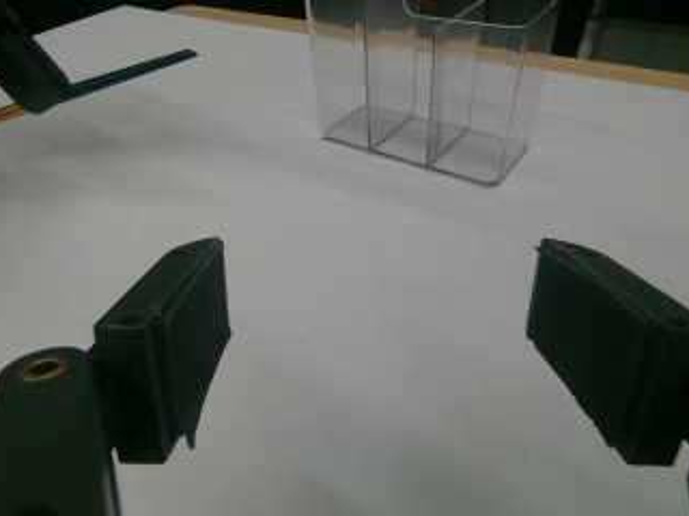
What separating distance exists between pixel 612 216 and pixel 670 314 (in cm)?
19.5

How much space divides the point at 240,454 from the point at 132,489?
0.119 ft

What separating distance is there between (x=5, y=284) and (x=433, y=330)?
0.21m

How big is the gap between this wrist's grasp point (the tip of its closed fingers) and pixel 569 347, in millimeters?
43

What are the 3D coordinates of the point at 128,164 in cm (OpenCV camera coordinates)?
(-14.6, -6.3, 31.4)

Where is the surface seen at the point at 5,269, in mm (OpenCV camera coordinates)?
(-176, 6, 240)

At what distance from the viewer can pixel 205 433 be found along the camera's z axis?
0.17m

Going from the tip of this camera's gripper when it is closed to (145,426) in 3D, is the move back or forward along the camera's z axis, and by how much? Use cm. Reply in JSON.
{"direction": "back", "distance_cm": 4.3}

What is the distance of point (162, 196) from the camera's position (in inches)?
11.10

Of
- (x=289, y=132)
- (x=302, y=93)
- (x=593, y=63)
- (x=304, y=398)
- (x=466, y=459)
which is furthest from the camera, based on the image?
(x=593, y=63)

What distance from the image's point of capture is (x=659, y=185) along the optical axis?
0.852 ft

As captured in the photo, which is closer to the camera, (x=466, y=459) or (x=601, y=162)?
(x=466, y=459)

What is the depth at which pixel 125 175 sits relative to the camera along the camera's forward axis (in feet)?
0.99

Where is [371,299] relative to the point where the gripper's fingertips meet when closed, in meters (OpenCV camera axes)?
(0.004, 0.012, 0.098)

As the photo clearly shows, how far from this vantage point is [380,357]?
18.7 cm

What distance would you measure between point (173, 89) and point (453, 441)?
0.37 meters

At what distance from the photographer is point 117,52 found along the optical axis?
486 millimetres

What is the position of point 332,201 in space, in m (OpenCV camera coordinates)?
(-0.007, -0.033, 0.268)

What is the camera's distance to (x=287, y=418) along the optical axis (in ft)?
0.56

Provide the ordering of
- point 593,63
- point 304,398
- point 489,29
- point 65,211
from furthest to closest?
point 593,63 > point 65,211 > point 489,29 > point 304,398

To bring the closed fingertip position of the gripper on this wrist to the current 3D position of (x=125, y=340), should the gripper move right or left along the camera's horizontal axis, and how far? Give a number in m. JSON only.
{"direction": "left", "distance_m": 0.039}

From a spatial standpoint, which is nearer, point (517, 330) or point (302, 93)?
point (517, 330)

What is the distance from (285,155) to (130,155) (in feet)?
0.36

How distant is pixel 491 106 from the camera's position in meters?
0.23

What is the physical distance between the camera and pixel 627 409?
76 millimetres

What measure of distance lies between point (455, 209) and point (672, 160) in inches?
5.55
